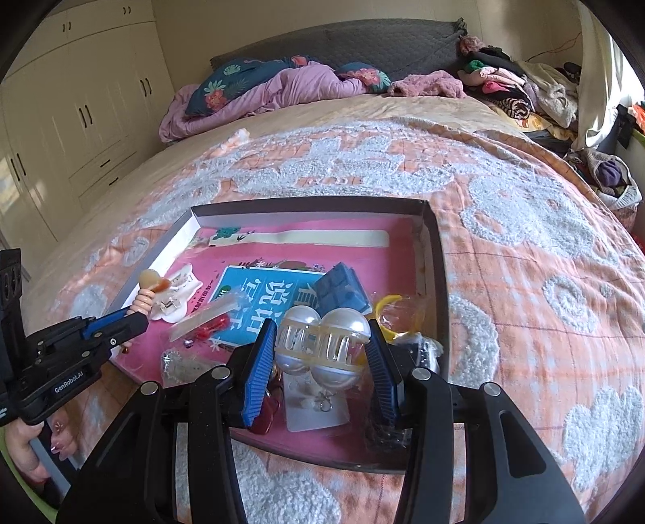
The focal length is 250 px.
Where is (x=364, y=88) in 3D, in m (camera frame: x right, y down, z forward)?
(0.248, -0.993, 1.122)

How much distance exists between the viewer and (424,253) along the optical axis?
20.5 centimetres

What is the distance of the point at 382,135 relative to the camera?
509 mm

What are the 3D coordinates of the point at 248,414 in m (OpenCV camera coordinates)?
(-0.023, 0.048, 0.067)

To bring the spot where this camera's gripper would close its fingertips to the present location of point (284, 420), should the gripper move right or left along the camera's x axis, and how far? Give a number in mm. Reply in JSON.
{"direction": "left", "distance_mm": 24}

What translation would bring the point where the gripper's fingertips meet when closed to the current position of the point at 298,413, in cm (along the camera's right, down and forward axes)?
(-1.4, 5.5, 0.3)

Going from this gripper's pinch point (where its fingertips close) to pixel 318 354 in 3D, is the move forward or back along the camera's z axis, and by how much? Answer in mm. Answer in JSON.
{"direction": "back", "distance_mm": 32}

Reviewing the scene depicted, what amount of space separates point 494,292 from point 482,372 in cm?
7.4

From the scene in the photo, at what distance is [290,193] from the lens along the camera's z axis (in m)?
0.351

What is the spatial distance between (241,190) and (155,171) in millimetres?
734

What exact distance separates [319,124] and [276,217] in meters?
0.550

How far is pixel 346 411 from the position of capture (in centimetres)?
12.8

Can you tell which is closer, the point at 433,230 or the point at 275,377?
the point at 275,377

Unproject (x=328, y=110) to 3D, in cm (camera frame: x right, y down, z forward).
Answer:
(3.4, -64.7, 89.3)

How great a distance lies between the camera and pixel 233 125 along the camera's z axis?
110.4cm

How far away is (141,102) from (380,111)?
2442 millimetres

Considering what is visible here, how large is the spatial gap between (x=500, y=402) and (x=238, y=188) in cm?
44.2

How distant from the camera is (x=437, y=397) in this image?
0.207 feet

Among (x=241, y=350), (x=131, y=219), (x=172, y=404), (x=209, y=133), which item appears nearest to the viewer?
(x=172, y=404)

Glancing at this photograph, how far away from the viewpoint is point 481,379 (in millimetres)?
126

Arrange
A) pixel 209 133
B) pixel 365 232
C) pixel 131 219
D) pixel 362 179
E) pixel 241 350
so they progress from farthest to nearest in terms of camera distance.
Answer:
pixel 209 133, pixel 131 219, pixel 362 179, pixel 365 232, pixel 241 350

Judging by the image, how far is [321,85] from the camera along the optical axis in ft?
3.624

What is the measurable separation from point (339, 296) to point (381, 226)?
116mm

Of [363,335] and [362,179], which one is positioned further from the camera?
[362,179]

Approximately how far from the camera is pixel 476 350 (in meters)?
0.143

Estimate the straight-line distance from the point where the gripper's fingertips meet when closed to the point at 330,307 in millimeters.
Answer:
37
